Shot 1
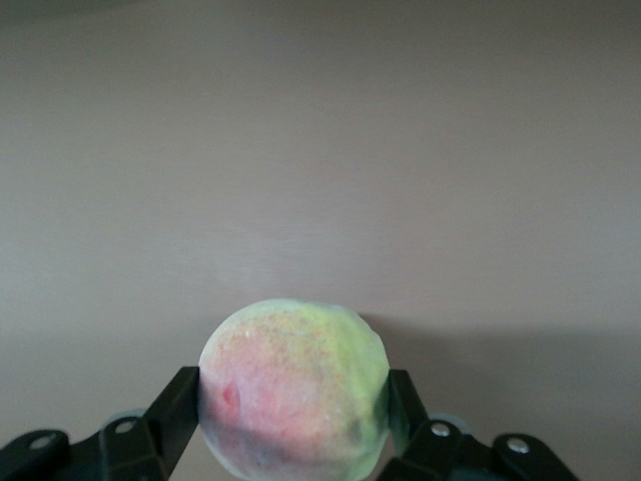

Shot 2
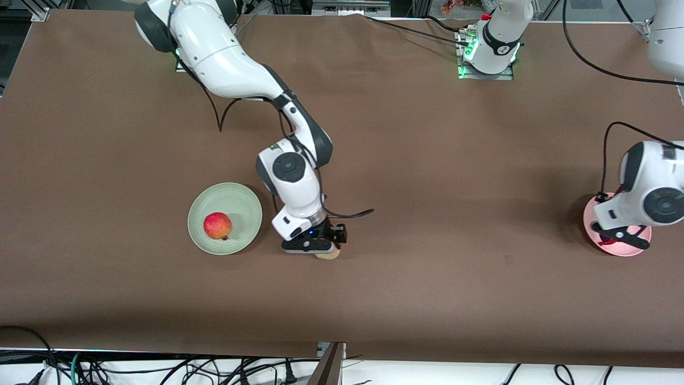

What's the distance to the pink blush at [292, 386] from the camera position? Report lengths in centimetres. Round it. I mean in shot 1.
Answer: about 13 cm
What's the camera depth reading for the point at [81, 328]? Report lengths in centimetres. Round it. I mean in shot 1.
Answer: about 25 cm
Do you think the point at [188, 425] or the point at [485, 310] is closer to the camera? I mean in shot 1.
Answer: the point at [188, 425]
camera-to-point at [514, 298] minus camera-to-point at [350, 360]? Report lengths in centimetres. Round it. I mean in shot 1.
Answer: about 7 cm
